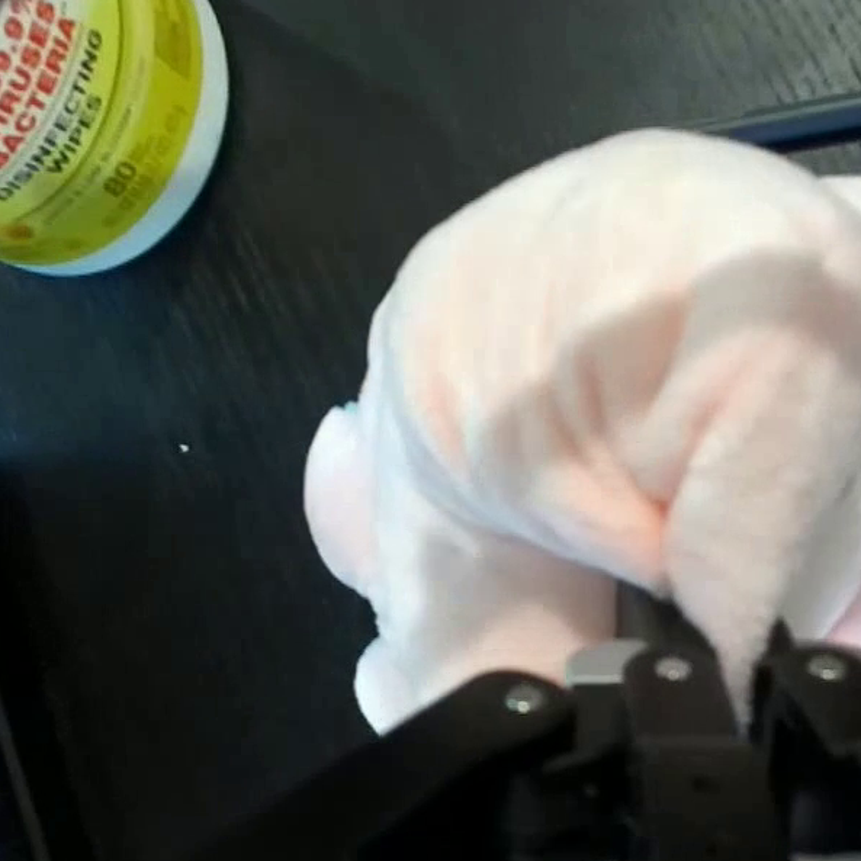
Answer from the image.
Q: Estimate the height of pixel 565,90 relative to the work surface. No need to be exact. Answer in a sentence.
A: Relative to the work surface, the height of pixel 565,90 is 0 inches.
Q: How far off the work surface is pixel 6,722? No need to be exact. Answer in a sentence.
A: Measured up from the work surface, pixel 6,722 is at 1 inch.
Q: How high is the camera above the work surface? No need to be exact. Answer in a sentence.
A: The lens's height over the work surface is 11 inches.
